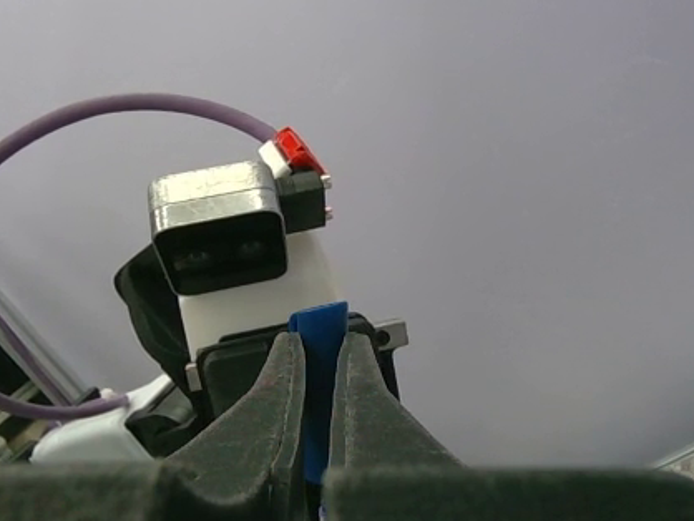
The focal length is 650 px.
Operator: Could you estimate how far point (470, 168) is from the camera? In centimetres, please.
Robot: 65.8 centimetres
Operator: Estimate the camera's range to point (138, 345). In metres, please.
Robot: 0.787 metres
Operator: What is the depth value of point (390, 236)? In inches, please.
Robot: 27.3 inches
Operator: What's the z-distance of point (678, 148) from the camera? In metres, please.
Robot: 0.620 metres
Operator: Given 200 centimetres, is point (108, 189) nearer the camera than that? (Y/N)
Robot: Y
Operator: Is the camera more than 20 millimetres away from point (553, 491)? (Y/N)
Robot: Y
